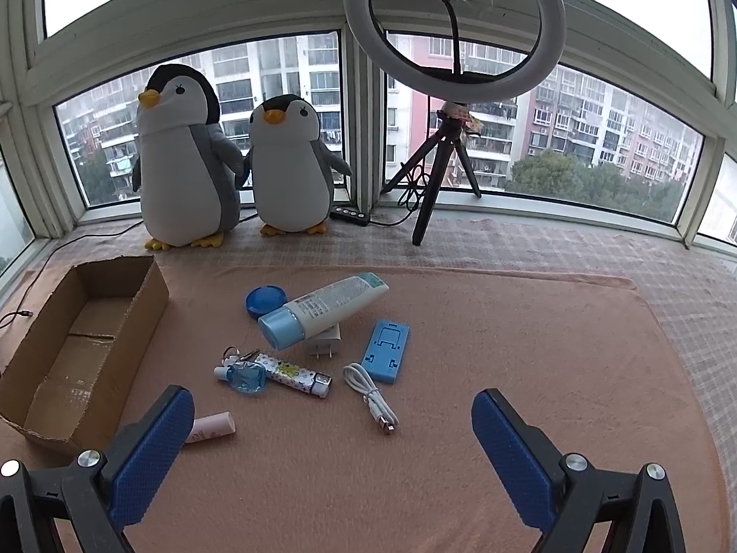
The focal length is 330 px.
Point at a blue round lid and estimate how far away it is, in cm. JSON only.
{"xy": [269, 297], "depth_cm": 39.5}
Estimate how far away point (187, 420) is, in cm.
9.8
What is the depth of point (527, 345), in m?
0.33
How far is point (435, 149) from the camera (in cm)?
45.9
